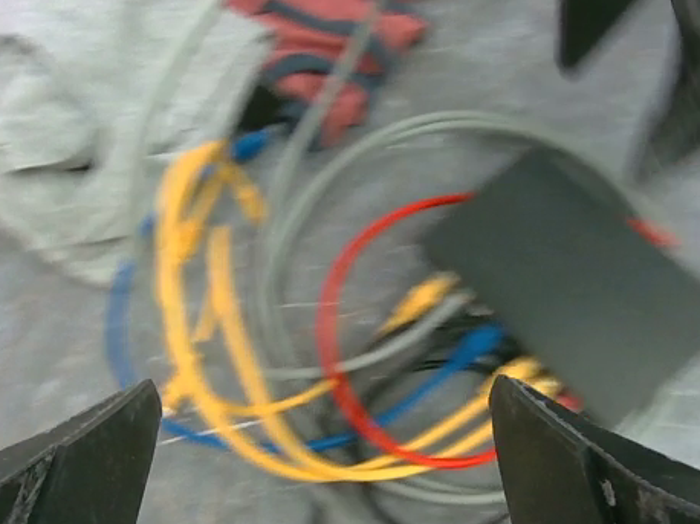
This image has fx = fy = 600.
gap between jaw tips and the yellow plug at x=428, y=294? A rough figure will do.
Answer:
233 mm
